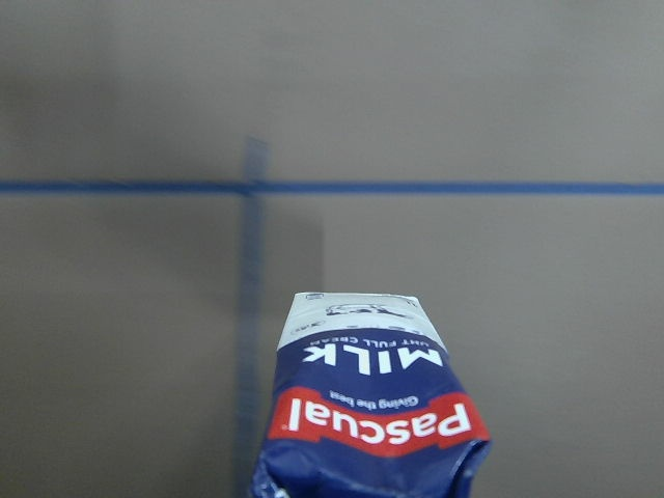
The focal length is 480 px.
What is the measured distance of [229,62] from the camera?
36.2cm

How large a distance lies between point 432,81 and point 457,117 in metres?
0.03

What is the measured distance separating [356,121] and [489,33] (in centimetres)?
12.4

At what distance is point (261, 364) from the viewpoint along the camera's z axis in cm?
37.8

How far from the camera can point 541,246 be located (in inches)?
15.23

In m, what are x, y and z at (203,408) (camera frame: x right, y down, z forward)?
(-0.101, 0.122, 0.378)

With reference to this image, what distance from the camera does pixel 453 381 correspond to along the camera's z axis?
0.19 meters

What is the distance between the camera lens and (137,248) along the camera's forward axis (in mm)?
367

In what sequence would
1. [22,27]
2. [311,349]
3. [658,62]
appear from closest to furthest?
[311,349], [22,27], [658,62]

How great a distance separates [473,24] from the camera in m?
0.37

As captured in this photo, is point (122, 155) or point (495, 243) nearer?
point (122, 155)

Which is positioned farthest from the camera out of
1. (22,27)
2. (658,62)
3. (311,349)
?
(658,62)

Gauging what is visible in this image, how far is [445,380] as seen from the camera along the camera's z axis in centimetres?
18.6

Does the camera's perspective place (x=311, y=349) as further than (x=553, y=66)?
No

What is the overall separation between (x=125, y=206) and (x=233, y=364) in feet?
0.48

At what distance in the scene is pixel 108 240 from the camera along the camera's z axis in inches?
14.36

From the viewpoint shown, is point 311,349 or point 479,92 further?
point 479,92

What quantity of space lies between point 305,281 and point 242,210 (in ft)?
0.24

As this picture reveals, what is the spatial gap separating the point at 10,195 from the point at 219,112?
0.17 meters

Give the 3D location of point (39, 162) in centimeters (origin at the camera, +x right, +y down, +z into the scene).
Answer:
(-21.7, -6.7, 35.8)

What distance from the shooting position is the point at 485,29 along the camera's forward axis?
1.222ft

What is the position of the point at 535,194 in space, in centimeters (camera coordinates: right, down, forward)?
(16.2, -4.6, 38.4)

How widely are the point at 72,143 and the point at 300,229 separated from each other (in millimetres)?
181
